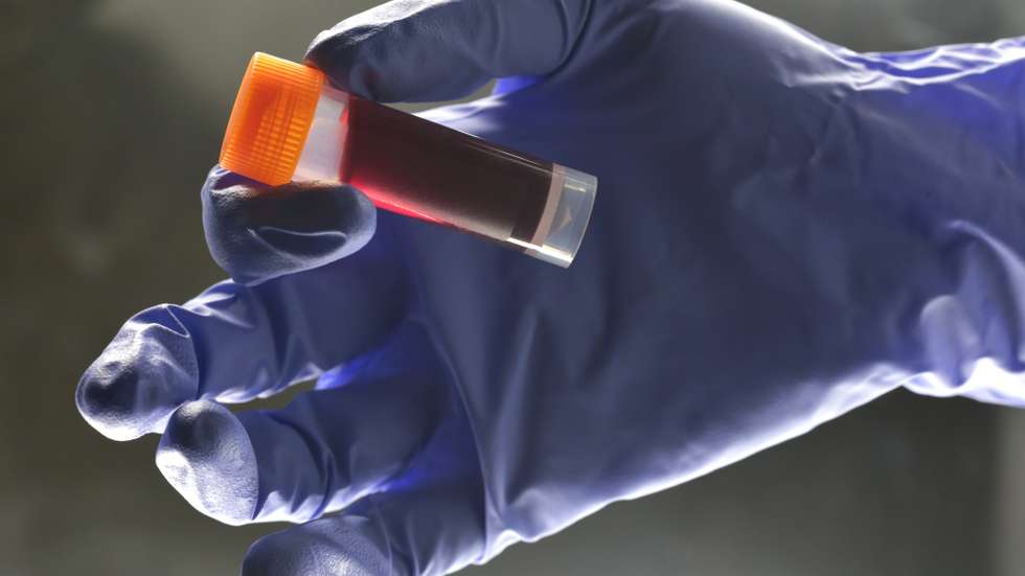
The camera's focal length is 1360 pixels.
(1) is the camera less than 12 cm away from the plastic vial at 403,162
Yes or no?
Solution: No
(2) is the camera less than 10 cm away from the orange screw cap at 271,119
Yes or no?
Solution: No
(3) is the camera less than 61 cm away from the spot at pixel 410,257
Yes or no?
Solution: Yes
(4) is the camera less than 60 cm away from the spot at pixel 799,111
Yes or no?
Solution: Yes
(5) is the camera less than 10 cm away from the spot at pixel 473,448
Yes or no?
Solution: No
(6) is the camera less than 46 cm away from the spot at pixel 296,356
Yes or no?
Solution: Yes
